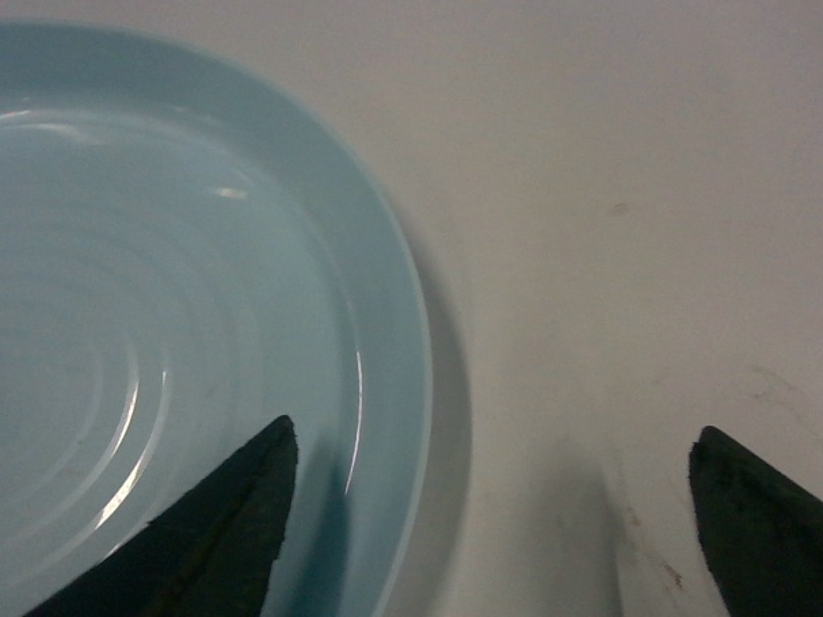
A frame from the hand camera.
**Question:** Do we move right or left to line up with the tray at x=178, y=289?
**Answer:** left

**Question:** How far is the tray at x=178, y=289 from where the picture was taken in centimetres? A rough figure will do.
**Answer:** 13

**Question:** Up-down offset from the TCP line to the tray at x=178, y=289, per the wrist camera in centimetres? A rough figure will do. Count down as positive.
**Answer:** -1

